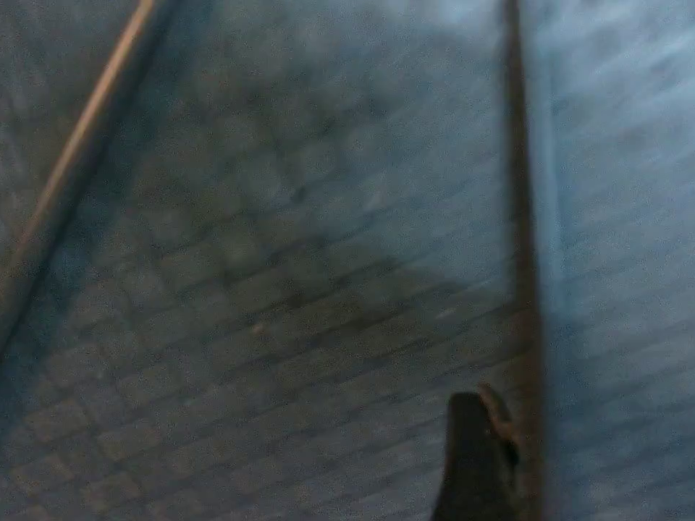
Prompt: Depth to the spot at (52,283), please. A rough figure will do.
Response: 6 in

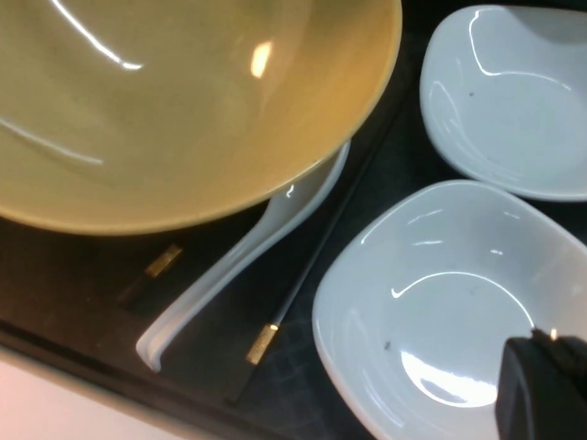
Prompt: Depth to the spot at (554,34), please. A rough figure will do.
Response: 13 in

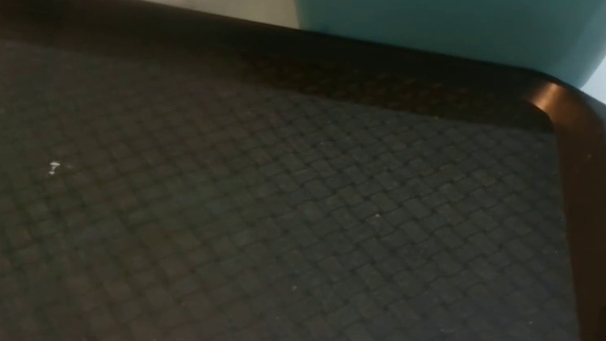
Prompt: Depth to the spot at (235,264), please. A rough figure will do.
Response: 12 in

